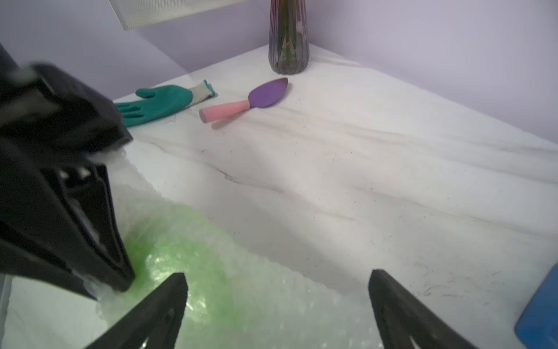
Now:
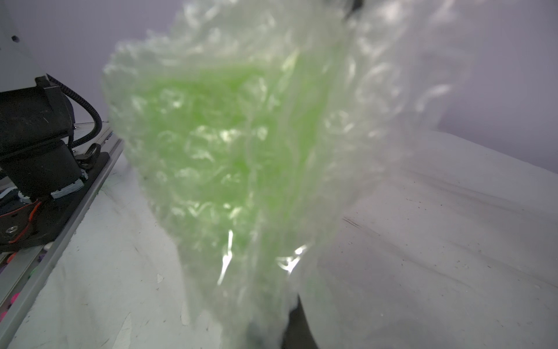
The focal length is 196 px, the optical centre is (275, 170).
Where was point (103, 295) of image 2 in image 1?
[65, 322]
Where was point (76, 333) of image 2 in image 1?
out of view
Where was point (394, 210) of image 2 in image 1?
[313, 168]
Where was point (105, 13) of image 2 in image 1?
out of view
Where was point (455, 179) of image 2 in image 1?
[366, 122]
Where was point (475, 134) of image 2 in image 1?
[390, 66]
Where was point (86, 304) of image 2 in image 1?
[51, 335]
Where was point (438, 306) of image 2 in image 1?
[335, 243]
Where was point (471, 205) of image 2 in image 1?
[374, 147]
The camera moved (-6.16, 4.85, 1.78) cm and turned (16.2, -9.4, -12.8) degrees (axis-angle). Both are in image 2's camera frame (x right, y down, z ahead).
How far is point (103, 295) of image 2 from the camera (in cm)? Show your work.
Match in image 1: (65, 322)
Lens distortion: small, but non-square pixels can throw off triangulation
Estimated depth: about 17.5 cm
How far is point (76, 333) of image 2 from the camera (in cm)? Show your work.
Match in image 1: out of view, so can't triangulate
Estimated depth: about 15.3 cm
